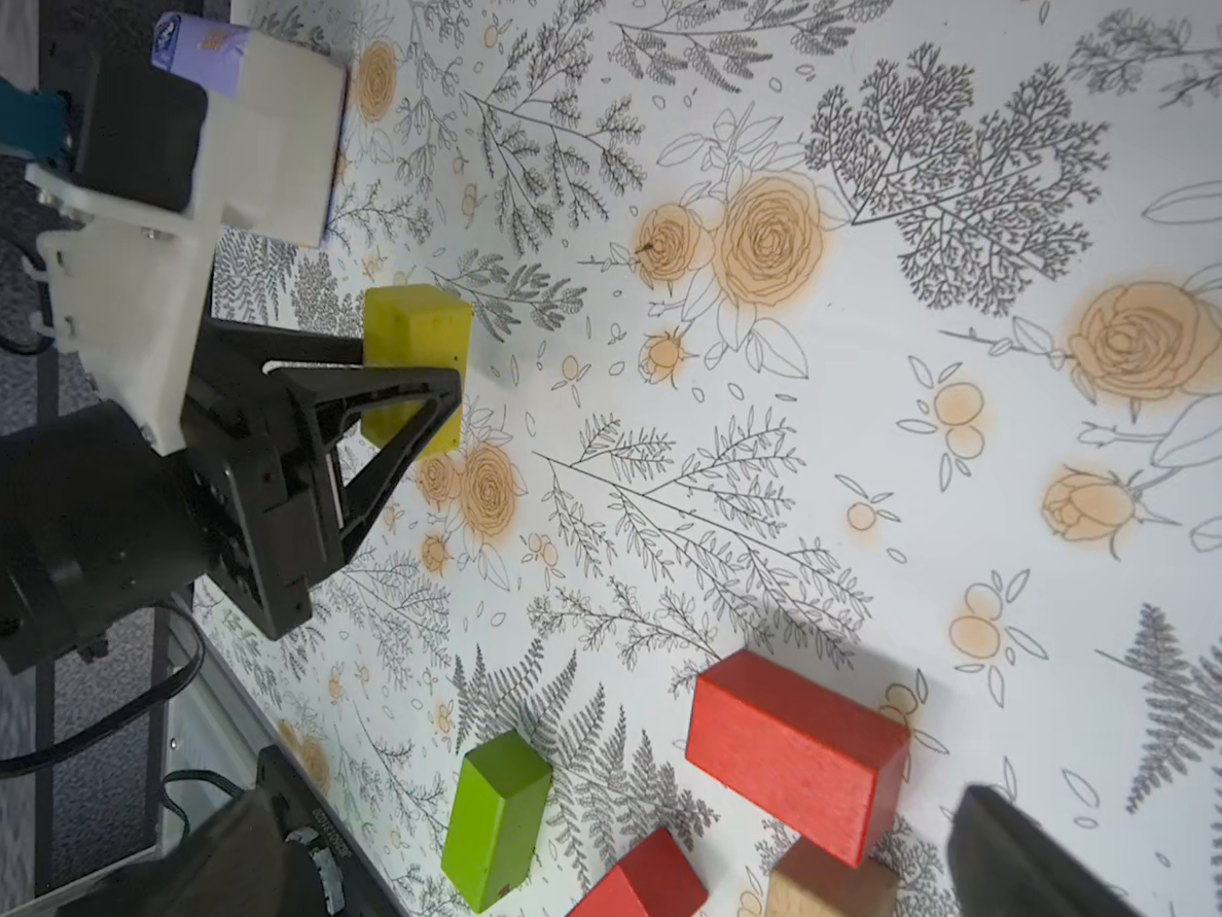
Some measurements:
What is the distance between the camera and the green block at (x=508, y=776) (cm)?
About 30.0 centimeters.
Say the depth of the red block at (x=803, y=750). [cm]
The camera is 19.9 centimeters from the red block at (x=803, y=750).
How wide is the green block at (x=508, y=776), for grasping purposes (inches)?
My estimate is 1.5 inches.
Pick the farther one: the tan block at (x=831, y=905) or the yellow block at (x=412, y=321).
Farther: the yellow block
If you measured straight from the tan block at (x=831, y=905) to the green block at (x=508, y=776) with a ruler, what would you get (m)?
About 0.149 meters apart.
